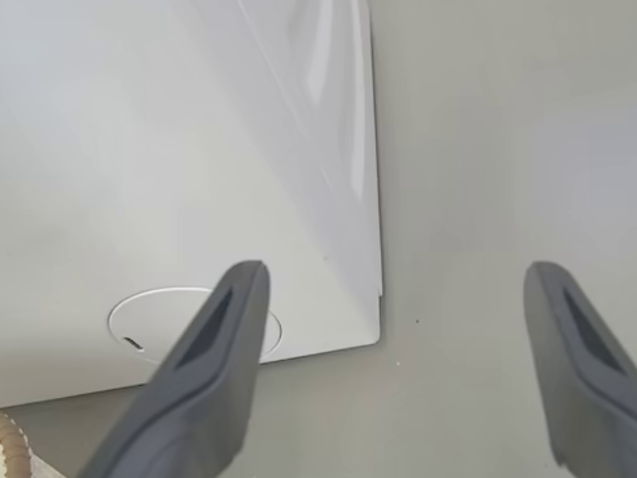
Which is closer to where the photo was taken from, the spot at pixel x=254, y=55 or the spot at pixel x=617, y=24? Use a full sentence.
When the spot at pixel x=254, y=55 and the spot at pixel x=617, y=24 are compared by distance to the camera, the closer is the spot at pixel x=254, y=55.
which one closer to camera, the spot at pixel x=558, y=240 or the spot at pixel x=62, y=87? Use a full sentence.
Between the spot at pixel x=558, y=240 and the spot at pixel x=62, y=87, the one that comes first in depth is the spot at pixel x=62, y=87.
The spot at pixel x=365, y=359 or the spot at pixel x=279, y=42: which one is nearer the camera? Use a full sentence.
Out of the spot at pixel x=365, y=359 and the spot at pixel x=279, y=42, closest to the camera is the spot at pixel x=279, y=42.
